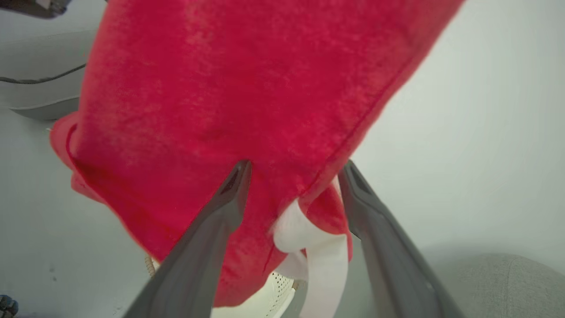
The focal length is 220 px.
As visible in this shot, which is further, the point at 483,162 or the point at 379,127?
the point at 379,127

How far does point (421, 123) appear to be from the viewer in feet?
1.379

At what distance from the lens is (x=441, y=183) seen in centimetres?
42.8

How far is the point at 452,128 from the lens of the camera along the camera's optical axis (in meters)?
0.385

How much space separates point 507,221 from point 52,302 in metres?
0.829

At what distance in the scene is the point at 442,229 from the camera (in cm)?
45.3

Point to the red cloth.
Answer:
(247,88)

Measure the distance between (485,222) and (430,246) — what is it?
13.0 centimetres

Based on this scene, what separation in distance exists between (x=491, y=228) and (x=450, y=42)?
0.337 meters

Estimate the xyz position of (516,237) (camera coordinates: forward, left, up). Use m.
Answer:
(0.362, -0.404, -0.141)

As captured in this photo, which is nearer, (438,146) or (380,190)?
(438,146)

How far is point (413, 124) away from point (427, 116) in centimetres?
2.9

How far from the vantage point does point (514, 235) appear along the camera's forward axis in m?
0.363

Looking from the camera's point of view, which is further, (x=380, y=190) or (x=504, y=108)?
(x=380, y=190)

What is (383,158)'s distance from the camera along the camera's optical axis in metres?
0.503

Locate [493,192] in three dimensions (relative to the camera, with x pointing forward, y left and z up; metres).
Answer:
(0.369, -0.364, -0.063)

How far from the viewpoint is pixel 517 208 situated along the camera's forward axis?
1.146 feet

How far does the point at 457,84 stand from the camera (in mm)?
360
